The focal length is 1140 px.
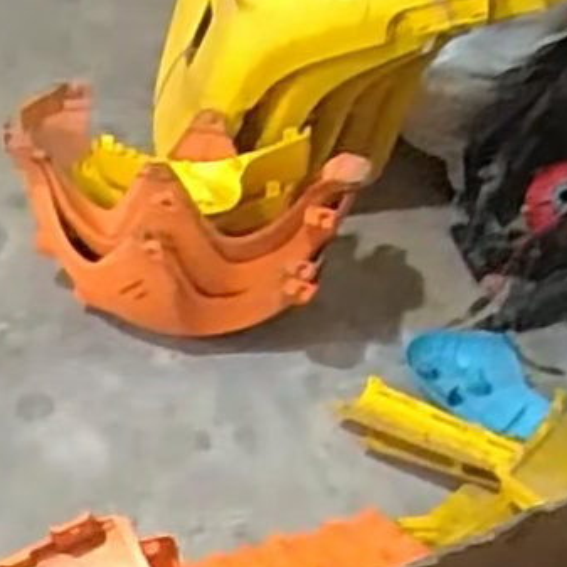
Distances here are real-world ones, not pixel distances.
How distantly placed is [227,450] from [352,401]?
181mm

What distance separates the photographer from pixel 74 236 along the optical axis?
148.9 cm

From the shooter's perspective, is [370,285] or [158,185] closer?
[158,185]

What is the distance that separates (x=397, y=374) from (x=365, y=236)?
260 mm

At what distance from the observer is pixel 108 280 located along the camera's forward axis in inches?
58.67

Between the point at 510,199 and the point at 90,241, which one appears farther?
the point at 510,199

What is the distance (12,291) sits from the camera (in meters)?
1.622

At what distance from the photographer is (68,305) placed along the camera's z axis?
162.1 centimetres

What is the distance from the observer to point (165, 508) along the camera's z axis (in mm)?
1422

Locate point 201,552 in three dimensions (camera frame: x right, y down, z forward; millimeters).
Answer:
(-100, 327, 1368)

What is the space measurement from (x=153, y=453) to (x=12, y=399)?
0.679ft

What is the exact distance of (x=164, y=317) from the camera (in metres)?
1.518

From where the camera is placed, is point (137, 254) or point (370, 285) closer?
point (137, 254)

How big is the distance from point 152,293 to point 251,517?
318 mm

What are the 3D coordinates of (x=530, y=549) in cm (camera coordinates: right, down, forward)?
(19.9, 21.5, 93.3)

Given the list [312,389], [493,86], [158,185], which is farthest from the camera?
[493,86]

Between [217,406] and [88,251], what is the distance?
268 mm

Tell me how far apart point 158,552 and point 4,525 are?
0.369m

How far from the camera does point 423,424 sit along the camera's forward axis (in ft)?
4.880

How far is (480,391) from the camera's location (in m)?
1.561

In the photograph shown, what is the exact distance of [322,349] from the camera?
5.223 feet

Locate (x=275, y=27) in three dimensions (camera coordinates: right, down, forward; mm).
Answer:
(-12, -340, 1521)

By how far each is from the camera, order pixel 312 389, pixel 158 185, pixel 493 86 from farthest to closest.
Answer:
pixel 493 86 > pixel 312 389 > pixel 158 185
